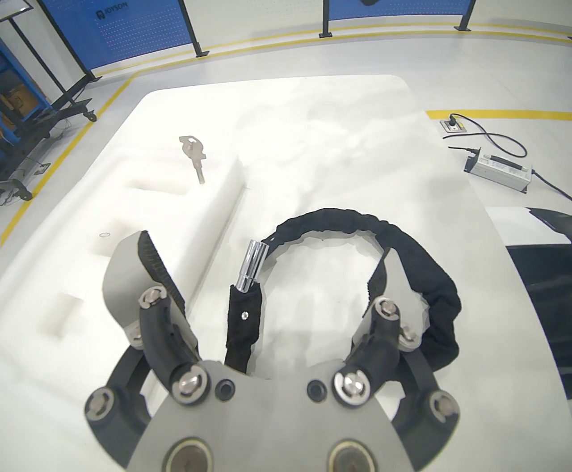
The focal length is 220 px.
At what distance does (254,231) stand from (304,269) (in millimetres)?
77

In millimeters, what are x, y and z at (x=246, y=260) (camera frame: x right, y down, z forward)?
(-25, 20, 205)

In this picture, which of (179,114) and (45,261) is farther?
(179,114)

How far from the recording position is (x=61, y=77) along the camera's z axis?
2148 millimetres

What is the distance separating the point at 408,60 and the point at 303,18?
47.14 inches

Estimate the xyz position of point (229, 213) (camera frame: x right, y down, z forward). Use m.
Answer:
(-0.057, -0.034, 0.279)

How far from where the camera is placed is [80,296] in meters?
0.205

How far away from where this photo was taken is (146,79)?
86.62 inches

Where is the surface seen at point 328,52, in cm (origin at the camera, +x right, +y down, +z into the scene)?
(51.6, -176.2, 191.8)

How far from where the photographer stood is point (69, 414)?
0.166 m

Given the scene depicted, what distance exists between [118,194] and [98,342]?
0.604 feet

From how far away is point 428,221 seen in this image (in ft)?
0.810

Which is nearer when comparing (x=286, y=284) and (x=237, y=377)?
(x=237, y=377)

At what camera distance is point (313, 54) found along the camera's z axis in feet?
6.317

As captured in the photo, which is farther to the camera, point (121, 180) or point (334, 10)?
point (334, 10)

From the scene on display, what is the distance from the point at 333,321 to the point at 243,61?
2650 millimetres

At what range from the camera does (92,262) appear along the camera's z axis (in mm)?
222

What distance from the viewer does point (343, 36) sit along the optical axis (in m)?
2.081

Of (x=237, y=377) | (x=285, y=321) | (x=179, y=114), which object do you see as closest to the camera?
(x=237, y=377)

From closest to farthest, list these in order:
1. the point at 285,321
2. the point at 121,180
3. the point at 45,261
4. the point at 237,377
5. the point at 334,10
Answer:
the point at 237,377
the point at 285,321
the point at 45,261
the point at 121,180
the point at 334,10

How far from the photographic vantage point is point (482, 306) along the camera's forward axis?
192 mm

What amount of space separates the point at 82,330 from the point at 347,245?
0.905 feet

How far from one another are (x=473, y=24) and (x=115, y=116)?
12.337 ft
